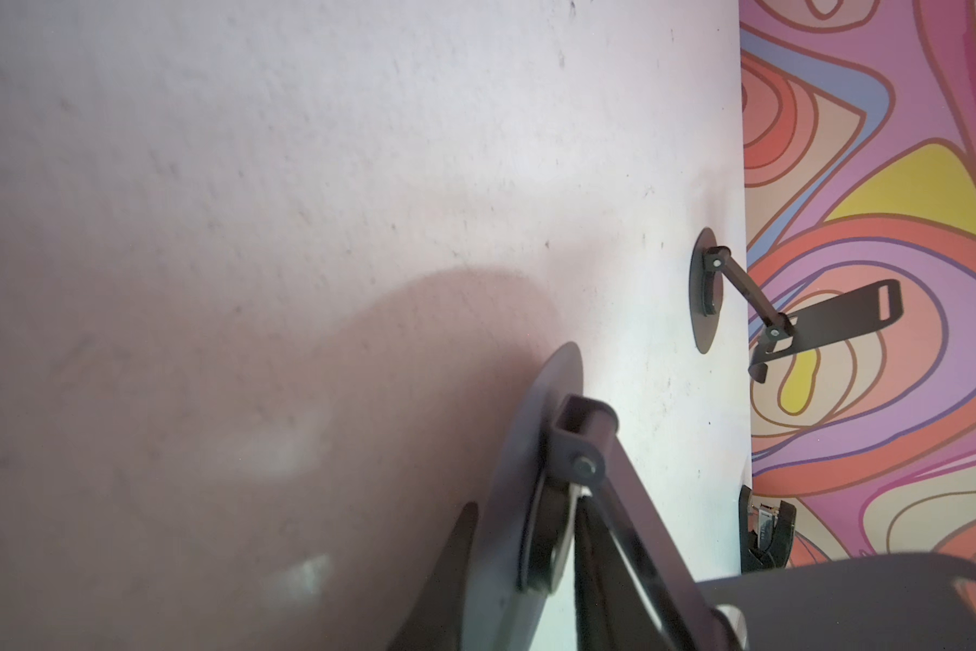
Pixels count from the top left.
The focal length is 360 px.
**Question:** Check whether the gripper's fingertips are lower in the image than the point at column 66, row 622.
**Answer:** No.

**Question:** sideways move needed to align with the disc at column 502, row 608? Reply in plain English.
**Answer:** Measured left/right from the fingertips, the disc at column 502, row 608 sits 3 millimeters to the left.

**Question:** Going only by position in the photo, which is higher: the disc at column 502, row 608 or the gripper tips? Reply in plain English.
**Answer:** The gripper tips are higher in the photo.

